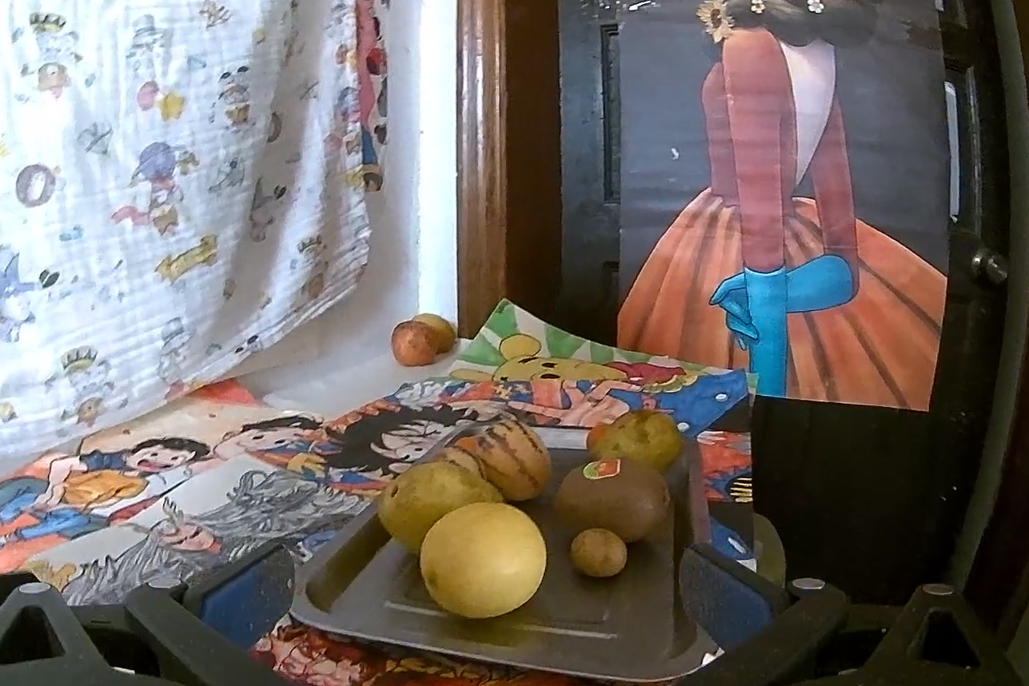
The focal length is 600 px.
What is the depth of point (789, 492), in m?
0.987
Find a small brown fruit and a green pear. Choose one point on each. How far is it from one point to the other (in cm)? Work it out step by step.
Small brown fruit: pixel (598, 552), depth ≈ 29.7 cm
Green pear: pixel (436, 502), depth ≈ 30.1 cm
Gap across the image ≈ 8.6 cm
Depth gap = 30.1 − 29.7 = 0.4 cm
Distance = √(gap across the image² + depth gap²) = √(8.6² + 0.4²) = 8.6 cm
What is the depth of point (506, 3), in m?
0.730
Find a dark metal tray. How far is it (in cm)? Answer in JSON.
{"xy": [560, 626], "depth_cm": 26.5}
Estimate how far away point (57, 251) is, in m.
0.374
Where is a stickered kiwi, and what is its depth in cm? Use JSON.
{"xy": [612, 498], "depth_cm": 31.4}
